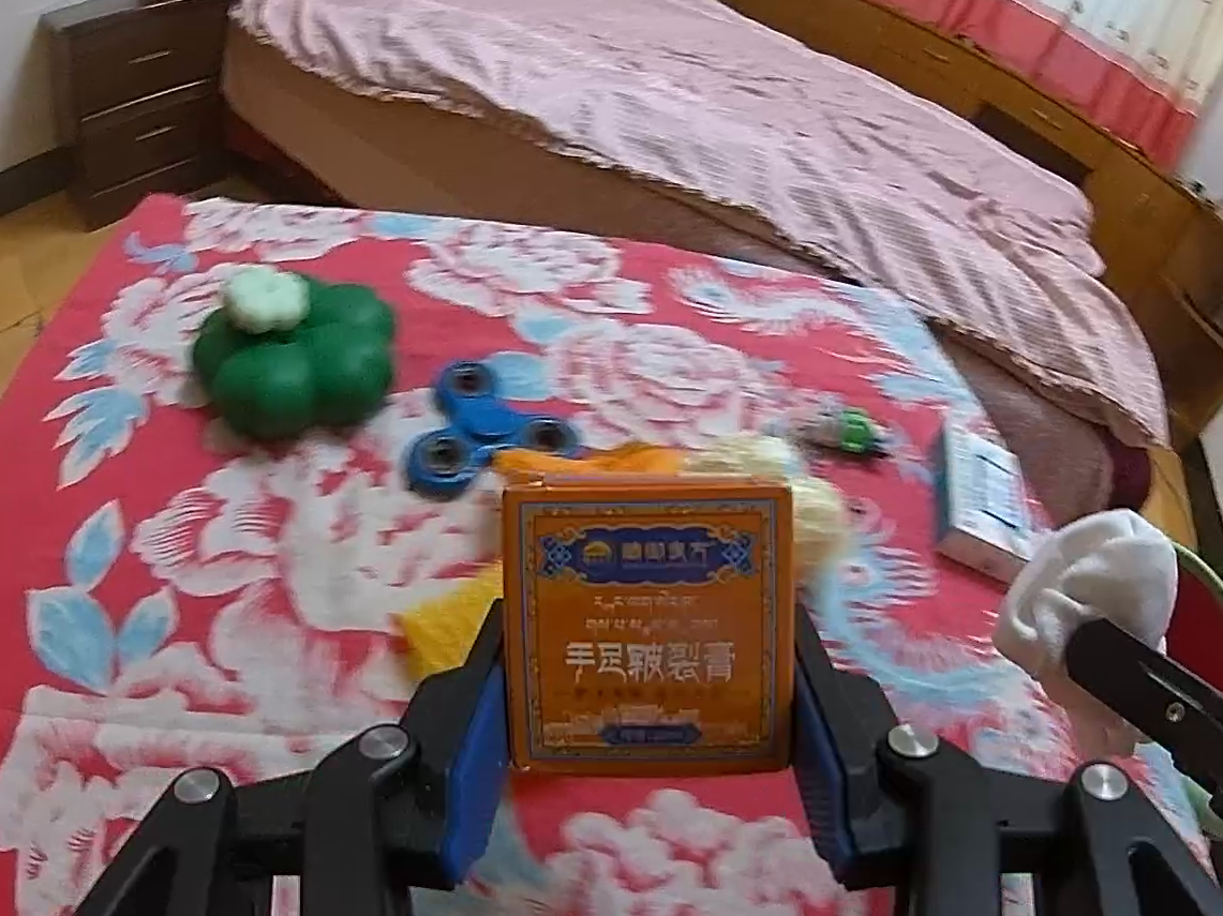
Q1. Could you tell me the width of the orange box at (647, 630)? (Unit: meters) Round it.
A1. approx. 0.04 m

